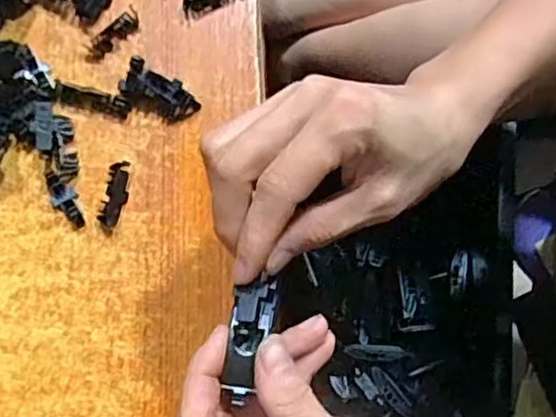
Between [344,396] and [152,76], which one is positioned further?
[344,396]

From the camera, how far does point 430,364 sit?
717mm

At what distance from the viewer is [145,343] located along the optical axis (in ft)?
1.139

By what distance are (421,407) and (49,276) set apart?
482mm

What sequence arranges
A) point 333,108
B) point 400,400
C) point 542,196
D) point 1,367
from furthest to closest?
point 400,400 → point 542,196 → point 1,367 → point 333,108

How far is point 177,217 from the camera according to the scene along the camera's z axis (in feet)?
1.179

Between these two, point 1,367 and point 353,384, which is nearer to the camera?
point 1,367

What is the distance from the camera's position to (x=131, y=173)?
36.3 centimetres

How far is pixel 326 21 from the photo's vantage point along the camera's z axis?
1.774ft

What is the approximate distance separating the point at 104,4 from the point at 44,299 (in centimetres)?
17.1

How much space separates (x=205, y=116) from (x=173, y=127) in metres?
0.019

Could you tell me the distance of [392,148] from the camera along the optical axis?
24.6cm

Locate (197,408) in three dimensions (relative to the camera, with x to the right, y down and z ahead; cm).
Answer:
(-2.9, 7.4, 24.2)

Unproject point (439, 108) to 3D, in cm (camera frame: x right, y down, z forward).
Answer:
(6.8, -4.2, 26.5)

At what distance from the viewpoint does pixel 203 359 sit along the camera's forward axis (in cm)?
25.3

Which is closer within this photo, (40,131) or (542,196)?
(40,131)

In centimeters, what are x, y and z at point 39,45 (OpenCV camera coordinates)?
(-13.6, -9.3, 38.3)

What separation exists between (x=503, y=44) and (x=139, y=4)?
0.697 feet

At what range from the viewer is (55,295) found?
0.355 metres

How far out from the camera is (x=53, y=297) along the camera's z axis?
1.164ft

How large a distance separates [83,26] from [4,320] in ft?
0.554

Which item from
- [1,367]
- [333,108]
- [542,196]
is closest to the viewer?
[333,108]

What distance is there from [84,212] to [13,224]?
3.8cm
